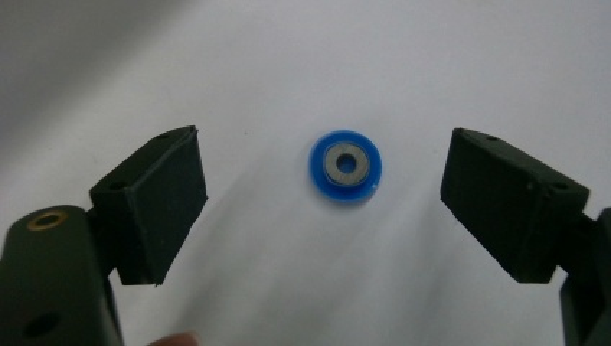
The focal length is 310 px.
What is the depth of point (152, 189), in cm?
7.4
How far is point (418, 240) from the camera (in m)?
0.12
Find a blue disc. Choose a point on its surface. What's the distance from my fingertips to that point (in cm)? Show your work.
Where the fingertips would meet: at (319, 159), depth ≈ 10.8 cm
Blue disc: at (342, 192), depth ≈ 12.2 cm
Forward = object depth - fingertip depth = 12.2 - 10.8 = 1.4 cm
Right of the fingertips ≈ 1.0 cm
Down from the fingertips ≈ 1.2 cm
Total distance = √(forward² + right² + down²) = √(1.4² + 1.0² + 1.2²) = 2.1 cm
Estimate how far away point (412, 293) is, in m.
0.12
